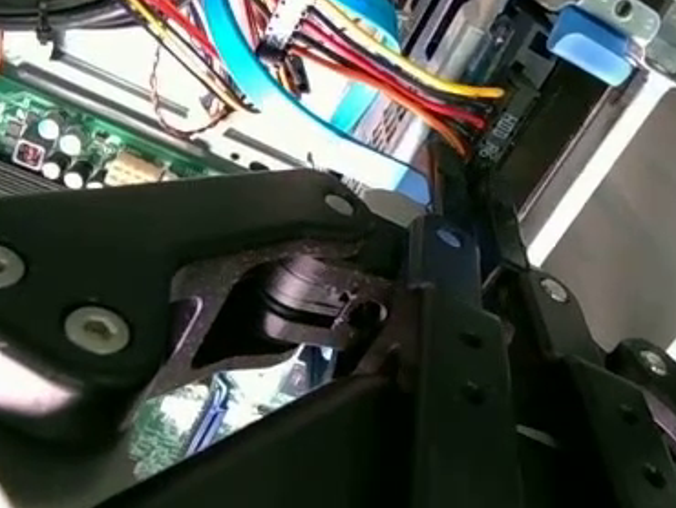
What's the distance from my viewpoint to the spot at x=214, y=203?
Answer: Approx. 3.9 inches.
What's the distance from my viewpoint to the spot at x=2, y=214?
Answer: Approx. 3.2 inches.
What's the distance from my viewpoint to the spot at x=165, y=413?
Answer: Approx. 14.8 inches.
